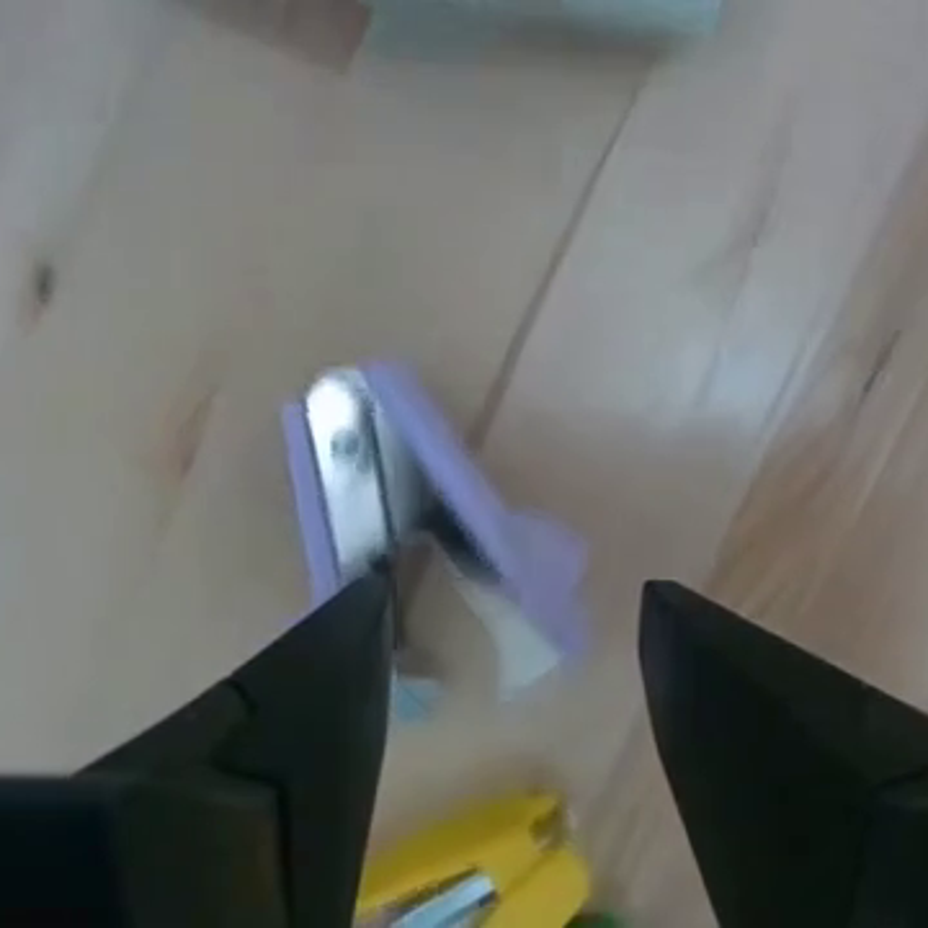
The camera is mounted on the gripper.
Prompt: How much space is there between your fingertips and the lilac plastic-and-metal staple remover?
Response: 3.3 centimeters

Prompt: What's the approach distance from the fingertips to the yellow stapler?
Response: 0.7 centimeters

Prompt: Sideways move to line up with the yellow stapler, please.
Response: left by 0.3 centimeters

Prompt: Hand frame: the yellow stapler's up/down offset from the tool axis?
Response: down by 5.2 centimeters

